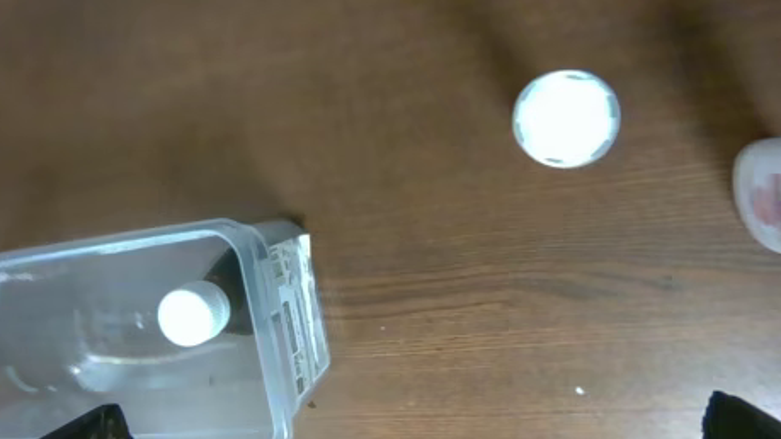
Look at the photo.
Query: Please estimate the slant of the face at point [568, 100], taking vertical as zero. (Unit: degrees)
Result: 85
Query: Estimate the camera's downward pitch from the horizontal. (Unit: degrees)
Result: 74
